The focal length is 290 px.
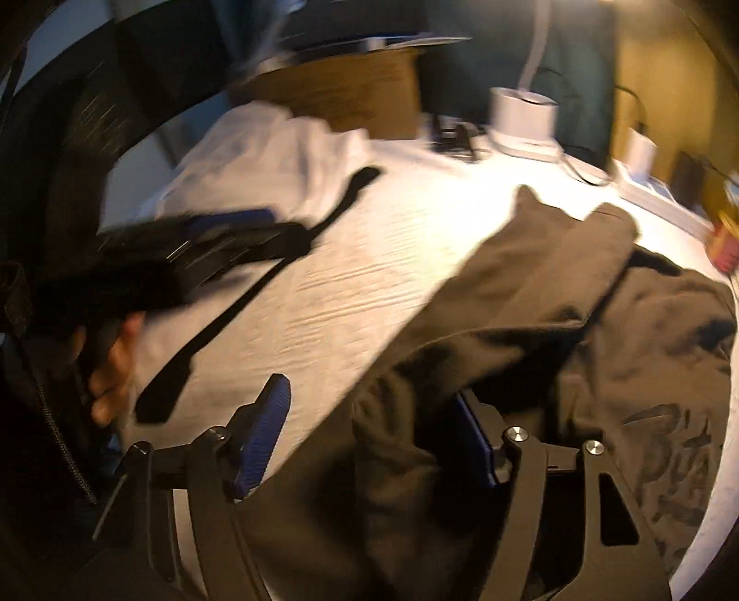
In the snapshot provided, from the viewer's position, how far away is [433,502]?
0.095 m

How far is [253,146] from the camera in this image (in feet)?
0.866

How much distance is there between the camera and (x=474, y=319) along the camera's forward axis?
0.498ft

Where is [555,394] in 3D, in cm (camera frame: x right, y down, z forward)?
(9.3, 4.5, 11.2)

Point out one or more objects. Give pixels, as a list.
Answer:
- olive garment [531,324]

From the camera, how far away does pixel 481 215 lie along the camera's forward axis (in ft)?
0.719

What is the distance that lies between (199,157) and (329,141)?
6.44 inches

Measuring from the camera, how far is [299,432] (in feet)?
0.452

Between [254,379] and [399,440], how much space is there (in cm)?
10.0

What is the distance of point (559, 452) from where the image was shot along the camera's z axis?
0.208 ft

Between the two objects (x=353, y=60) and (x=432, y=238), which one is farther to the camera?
(x=353, y=60)

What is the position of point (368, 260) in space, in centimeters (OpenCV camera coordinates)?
(0.1, -3.0, 20.5)

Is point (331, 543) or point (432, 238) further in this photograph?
point (432, 238)

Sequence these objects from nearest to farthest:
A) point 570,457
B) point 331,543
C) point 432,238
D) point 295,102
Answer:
point 570,457 < point 331,543 < point 432,238 < point 295,102

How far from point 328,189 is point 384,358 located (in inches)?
6.41

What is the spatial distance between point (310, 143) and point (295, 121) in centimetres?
5.2

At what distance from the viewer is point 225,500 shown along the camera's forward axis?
47 mm

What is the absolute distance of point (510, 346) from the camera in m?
0.105
